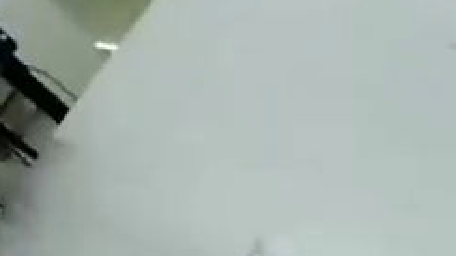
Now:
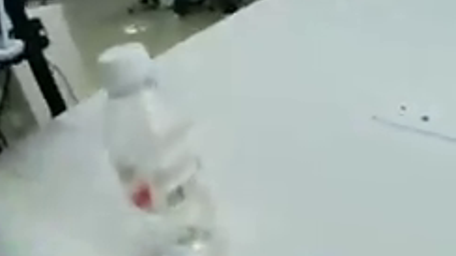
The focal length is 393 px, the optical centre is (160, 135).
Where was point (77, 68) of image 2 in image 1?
[71, 29]
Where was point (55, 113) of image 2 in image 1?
[57, 119]
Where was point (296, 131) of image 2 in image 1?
[359, 88]
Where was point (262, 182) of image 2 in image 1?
[339, 187]
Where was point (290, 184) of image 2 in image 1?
[378, 183]
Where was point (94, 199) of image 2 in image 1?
[130, 254]
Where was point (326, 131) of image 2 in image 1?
[398, 80]
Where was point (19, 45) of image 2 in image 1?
out of view
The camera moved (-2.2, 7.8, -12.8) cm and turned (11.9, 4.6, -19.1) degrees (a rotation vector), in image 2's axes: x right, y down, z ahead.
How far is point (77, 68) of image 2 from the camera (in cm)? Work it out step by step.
Match in image 1: (71, 29)
Lens distortion: too large to triangulate
Estimated depth ≈ 213.5 cm
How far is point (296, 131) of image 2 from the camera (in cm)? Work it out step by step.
Match in image 1: (359, 88)
Lens distortion: too large to triangulate
Estimated depth ≈ 42.7 cm
